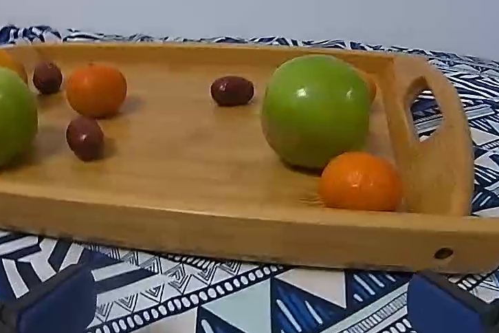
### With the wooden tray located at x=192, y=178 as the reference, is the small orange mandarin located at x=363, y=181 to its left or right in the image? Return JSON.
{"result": "right"}

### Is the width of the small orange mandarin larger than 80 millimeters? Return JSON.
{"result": false}

